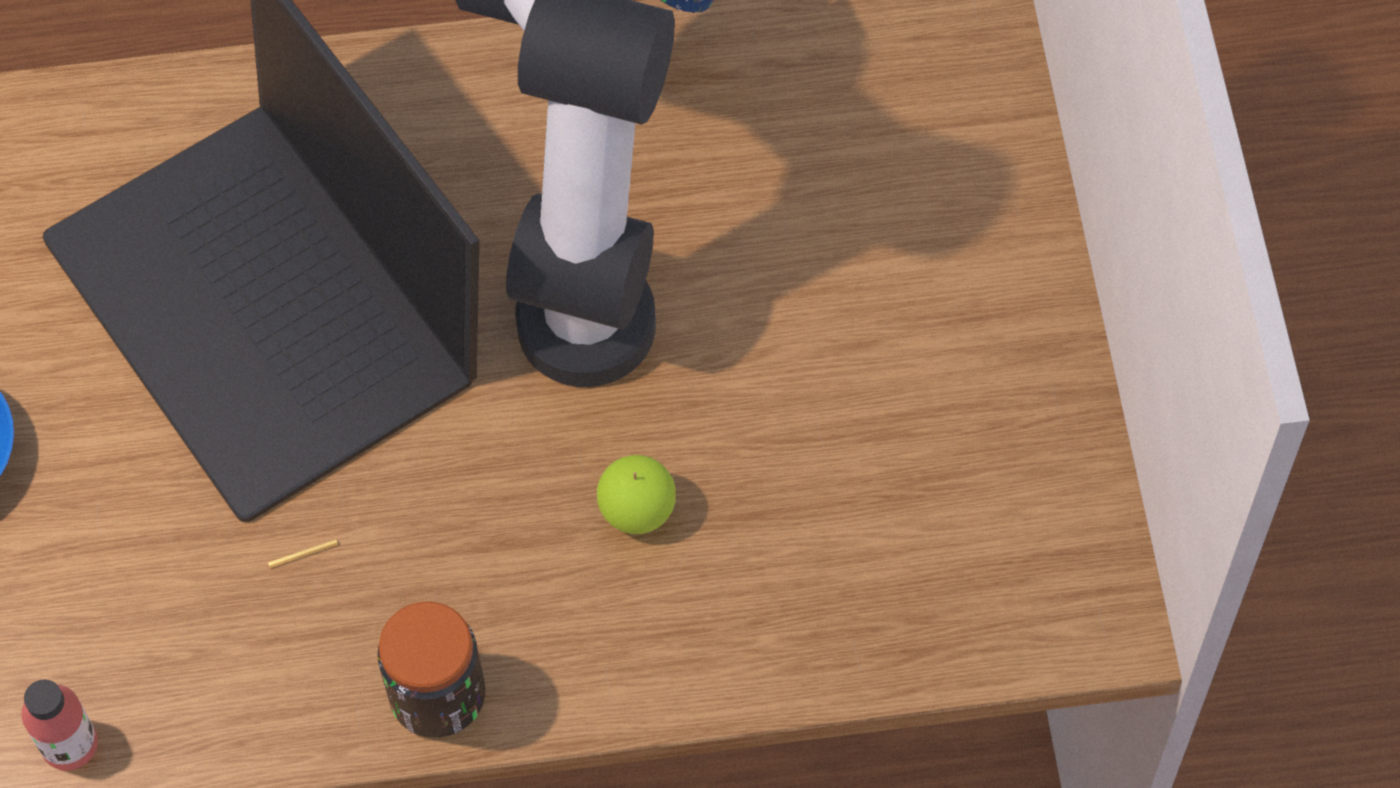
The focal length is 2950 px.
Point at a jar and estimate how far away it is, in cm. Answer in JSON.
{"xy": [431, 669], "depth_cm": 235.9}
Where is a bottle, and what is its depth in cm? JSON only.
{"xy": [58, 725], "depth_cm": 237.2}
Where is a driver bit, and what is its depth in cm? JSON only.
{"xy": [302, 553], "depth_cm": 252.5}
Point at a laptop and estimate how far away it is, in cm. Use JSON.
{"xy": [284, 278], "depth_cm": 264.3}
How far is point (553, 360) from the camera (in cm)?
257.5
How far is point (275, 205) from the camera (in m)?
2.678
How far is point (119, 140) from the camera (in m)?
2.727
